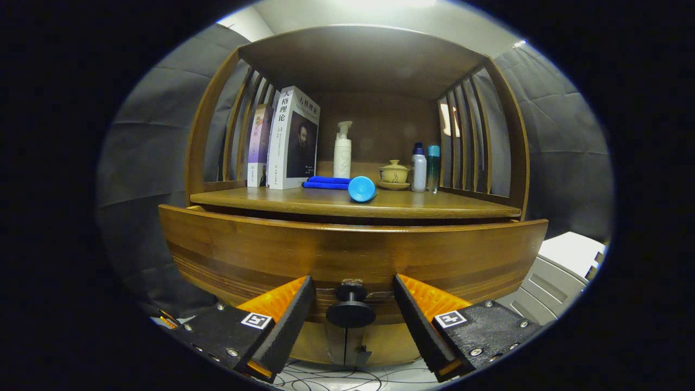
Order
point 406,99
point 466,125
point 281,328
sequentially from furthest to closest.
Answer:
point 406,99 → point 466,125 → point 281,328

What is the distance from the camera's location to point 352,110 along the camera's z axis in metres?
0.511

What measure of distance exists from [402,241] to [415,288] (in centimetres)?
4.5

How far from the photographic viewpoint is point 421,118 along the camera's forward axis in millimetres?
508

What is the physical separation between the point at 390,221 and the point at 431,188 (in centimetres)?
30.3

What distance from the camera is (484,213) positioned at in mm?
198

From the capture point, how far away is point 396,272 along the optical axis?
0.141 metres

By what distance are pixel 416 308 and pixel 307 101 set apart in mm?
496

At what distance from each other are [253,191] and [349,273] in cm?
25.5

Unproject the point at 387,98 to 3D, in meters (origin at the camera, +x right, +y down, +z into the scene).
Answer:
(0.118, -0.410, 0.500)

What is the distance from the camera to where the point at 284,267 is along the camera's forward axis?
142 mm

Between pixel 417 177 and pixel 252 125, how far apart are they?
43.3 cm

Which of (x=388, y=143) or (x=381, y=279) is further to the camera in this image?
(x=388, y=143)

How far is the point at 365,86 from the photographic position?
0.456 meters

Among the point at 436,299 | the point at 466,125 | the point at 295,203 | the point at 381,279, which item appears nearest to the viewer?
the point at 436,299

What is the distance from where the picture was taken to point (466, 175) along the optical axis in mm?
377

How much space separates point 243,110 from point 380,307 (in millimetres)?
492

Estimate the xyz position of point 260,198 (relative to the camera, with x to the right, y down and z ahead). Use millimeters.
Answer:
(-126, -7, 221)

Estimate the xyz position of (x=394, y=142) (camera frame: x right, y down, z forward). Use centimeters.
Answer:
(13.3, -22.2, 52.7)

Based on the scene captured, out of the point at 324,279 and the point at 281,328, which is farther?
the point at 324,279

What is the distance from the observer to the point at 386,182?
419mm

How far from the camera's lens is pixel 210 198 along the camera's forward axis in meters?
0.205

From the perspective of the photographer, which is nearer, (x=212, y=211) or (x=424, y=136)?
(x=212, y=211)
